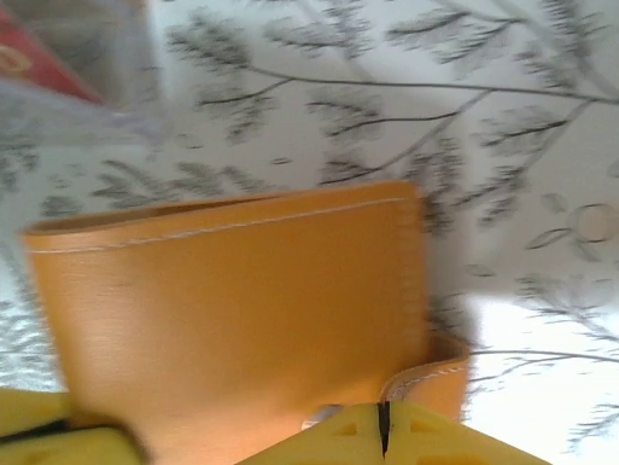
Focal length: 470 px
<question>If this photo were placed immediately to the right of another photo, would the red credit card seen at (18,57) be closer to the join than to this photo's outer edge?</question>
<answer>Yes.</answer>
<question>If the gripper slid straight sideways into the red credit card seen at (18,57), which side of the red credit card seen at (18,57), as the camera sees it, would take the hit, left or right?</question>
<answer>Right.</answer>
